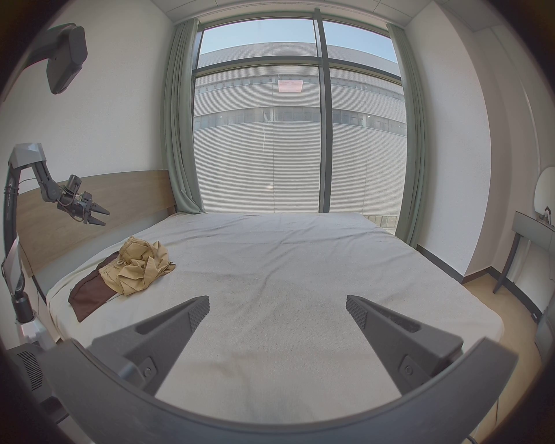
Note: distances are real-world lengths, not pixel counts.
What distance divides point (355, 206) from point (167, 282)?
1.66 m

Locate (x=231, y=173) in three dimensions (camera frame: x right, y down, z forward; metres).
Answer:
(-0.481, -0.516, 1.497)

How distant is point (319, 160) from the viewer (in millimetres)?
1456

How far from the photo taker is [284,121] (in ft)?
4.43

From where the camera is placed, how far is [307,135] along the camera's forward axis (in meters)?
1.39

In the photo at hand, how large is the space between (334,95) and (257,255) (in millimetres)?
1652

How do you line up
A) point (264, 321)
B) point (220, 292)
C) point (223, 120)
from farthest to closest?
point (223, 120) → point (220, 292) → point (264, 321)

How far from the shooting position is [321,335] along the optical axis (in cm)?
30.5

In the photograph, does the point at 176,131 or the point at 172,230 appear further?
the point at 176,131

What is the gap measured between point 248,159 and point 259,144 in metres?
0.18

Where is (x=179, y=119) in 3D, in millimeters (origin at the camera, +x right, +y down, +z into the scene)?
(-970, -1017, 1139)

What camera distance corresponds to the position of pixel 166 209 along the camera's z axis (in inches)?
52.21

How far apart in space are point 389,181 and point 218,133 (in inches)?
75.24

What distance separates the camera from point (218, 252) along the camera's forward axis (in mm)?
710

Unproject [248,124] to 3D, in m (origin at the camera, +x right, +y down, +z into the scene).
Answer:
(-0.292, -1.002, 1.360)

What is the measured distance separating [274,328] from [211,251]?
51.2cm

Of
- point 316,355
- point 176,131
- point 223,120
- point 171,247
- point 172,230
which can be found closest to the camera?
point 316,355

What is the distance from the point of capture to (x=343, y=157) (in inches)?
52.90

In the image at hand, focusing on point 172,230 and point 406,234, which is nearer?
point 172,230

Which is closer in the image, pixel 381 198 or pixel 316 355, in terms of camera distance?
pixel 316 355

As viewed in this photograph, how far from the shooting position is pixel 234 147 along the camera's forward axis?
4.681 feet

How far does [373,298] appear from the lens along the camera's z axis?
1.300 feet

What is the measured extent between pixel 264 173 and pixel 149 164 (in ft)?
3.81
